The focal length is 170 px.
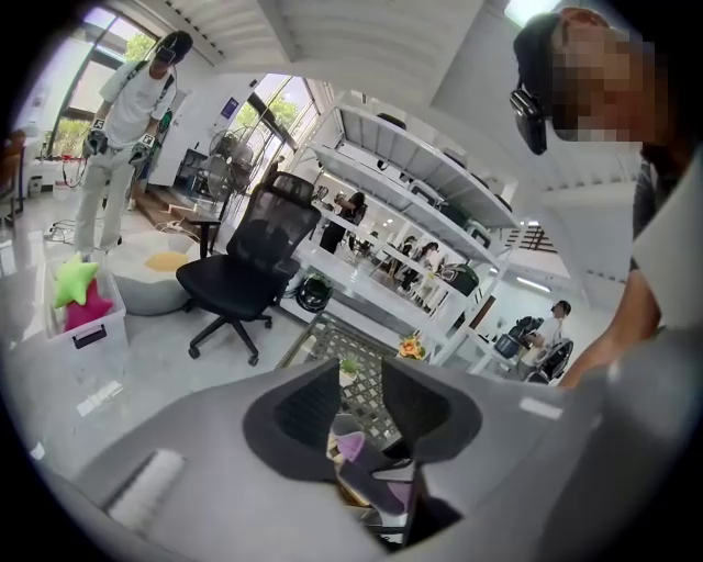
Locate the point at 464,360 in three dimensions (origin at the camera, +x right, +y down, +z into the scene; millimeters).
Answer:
(1667, 1254, 2060)

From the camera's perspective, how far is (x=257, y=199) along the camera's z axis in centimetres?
97.1

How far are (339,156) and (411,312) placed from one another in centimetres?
150.9

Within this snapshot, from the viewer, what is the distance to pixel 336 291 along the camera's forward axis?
1935 millimetres

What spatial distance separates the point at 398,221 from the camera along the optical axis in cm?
644.8

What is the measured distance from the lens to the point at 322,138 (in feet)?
16.277

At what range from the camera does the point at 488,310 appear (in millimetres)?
3557

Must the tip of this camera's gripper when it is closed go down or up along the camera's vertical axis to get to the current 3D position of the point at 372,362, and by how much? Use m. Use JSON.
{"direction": "down", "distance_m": 0.255}

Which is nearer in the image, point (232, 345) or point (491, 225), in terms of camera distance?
point (232, 345)

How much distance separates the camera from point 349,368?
37.9 cm

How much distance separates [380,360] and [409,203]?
1237 millimetres

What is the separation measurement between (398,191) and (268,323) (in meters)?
1.407

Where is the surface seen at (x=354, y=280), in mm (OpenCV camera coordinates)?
(6, 23, 1442)

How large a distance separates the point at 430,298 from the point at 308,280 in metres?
3.606

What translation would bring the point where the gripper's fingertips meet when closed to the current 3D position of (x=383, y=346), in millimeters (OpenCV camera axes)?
(122, 240, 558)

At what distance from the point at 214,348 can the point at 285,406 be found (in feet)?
3.862

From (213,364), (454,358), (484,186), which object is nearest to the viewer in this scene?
(213,364)

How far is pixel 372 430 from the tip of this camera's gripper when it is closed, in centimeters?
37.5

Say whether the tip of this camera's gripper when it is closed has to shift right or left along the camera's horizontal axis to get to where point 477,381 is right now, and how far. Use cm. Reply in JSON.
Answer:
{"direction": "right", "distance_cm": 4.9}

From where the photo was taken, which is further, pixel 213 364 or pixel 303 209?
pixel 303 209

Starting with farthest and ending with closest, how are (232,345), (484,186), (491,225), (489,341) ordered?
1. (489,341)
2. (491,225)
3. (484,186)
4. (232,345)

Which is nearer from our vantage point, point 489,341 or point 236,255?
point 236,255

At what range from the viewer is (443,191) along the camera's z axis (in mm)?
1488

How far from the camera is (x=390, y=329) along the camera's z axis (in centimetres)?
199.6

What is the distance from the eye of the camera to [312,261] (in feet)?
4.222

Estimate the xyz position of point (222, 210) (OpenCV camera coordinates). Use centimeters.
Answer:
(-135.1, -69.9, 136.4)

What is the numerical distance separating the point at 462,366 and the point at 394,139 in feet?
9.806
